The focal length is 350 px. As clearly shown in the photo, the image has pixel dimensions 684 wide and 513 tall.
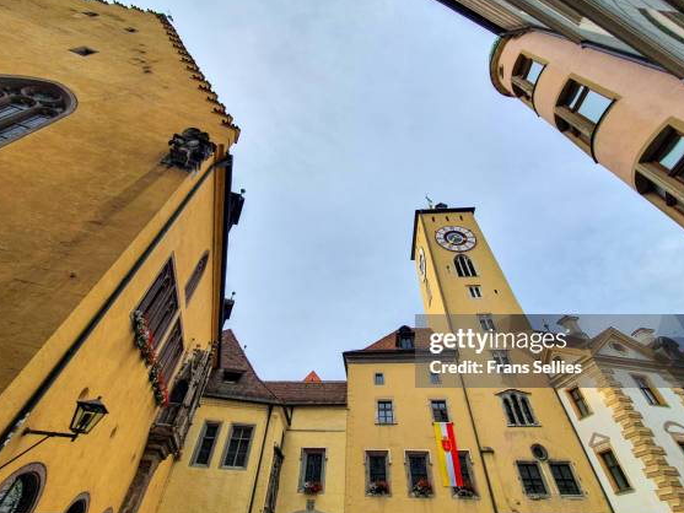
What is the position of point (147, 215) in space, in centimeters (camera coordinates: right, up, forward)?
(-422, 89, 764)

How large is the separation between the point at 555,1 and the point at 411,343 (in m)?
18.3

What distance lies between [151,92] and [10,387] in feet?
36.4

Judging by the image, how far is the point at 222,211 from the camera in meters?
13.7

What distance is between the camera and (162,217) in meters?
8.20

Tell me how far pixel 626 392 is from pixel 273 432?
16339 millimetres

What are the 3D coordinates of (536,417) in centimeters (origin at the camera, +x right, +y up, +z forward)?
(998, -830, 1768)

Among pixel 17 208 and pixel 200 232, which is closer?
pixel 17 208

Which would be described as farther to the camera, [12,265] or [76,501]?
[76,501]

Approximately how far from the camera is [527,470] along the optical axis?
1592 cm

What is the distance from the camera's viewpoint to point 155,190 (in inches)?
331

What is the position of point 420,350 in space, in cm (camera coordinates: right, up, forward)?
(481, -574, 2111)

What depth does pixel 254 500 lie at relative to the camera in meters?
14.1

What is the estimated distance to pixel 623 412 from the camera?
14.7m

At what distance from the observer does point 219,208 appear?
1341cm

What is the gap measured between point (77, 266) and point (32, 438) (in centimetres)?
267

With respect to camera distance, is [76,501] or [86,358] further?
[76,501]

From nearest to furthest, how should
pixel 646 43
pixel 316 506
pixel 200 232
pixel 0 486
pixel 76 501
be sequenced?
pixel 0 486, pixel 646 43, pixel 76 501, pixel 200 232, pixel 316 506

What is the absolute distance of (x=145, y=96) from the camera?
11.9 metres

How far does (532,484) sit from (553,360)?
665 centimetres

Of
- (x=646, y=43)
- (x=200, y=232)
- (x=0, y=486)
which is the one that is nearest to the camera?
(x=0, y=486)

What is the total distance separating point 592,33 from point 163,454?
17.1 meters

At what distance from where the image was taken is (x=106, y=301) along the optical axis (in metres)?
6.36
